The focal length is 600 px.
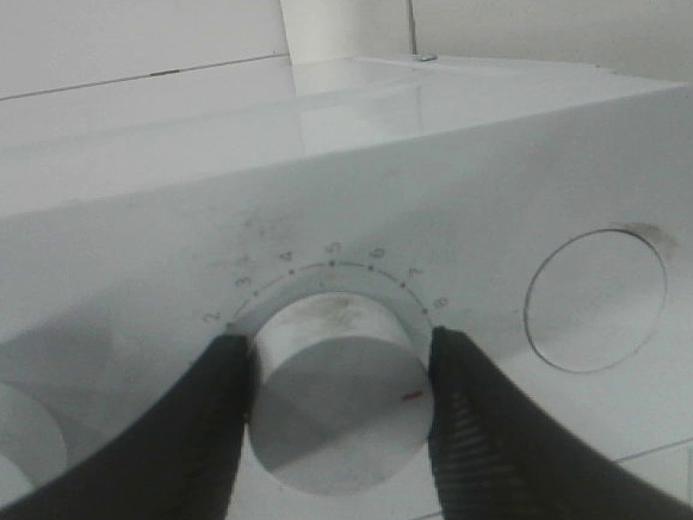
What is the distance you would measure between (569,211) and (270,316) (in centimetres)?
6.8

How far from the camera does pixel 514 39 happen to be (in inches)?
9.58

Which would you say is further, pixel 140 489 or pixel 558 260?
pixel 558 260

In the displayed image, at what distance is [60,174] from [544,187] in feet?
0.354

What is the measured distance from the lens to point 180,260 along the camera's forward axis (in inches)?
4.58

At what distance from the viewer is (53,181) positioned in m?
0.129

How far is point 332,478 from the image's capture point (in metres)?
0.118

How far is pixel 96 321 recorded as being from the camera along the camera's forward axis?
117mm

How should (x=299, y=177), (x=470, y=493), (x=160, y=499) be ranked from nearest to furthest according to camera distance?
(x=160, y=499) → (x=470, y=493) → (x=299, y=177)

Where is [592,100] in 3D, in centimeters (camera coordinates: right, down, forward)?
(5.2, -3.4, 12.6)

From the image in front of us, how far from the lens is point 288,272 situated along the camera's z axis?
0.121m

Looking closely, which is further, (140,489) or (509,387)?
(509,387)

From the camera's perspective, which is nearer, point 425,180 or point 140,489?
point 140,489

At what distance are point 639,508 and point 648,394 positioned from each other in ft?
0.315

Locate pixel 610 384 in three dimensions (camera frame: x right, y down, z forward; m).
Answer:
(0.063, 0.030, 0.148)

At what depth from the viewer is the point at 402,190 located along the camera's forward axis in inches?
4.76

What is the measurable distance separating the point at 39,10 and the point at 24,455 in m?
0.808

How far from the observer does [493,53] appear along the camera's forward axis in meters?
0.264

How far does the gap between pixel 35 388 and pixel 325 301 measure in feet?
0.194

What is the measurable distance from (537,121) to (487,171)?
0.015 metres

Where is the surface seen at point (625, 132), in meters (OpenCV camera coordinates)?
(0.059, -0.027, 0.128)

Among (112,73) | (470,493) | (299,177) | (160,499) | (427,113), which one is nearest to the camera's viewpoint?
(160,499)

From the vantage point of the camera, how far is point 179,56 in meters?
0.810
